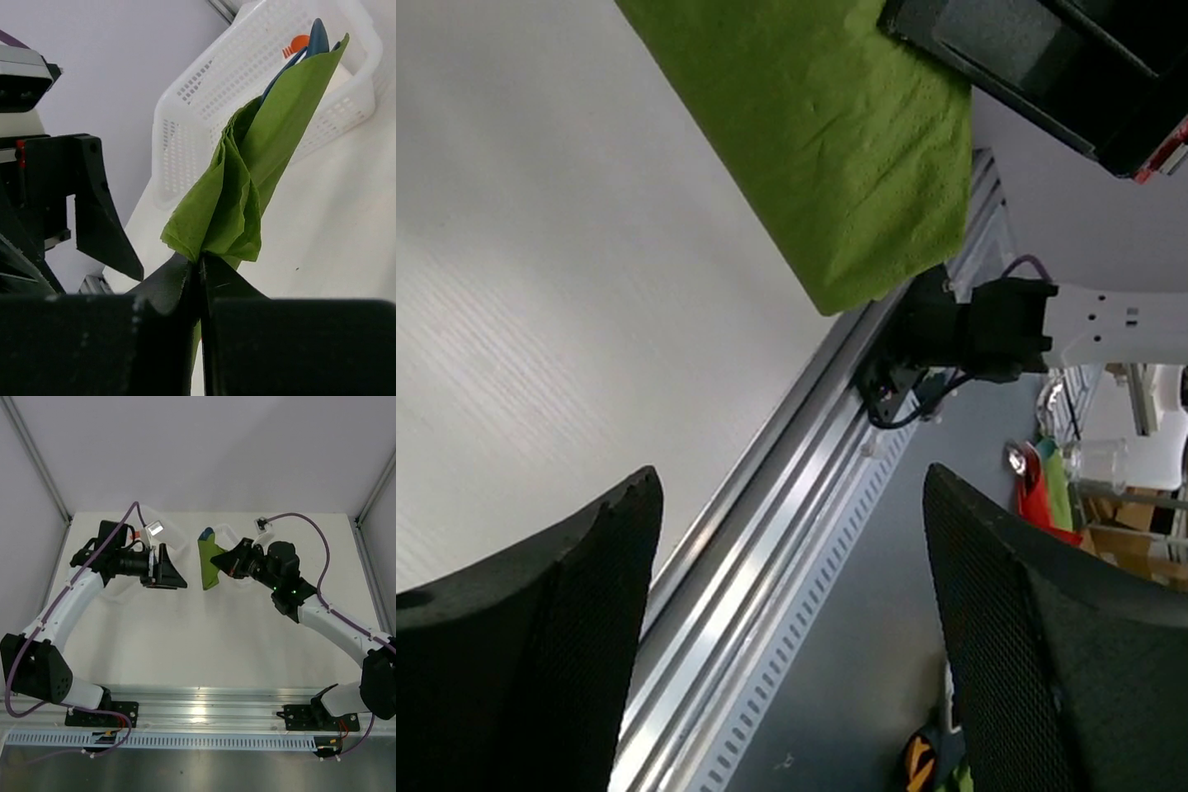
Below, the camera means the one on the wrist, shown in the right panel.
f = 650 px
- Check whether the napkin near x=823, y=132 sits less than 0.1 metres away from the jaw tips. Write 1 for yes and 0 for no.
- 1
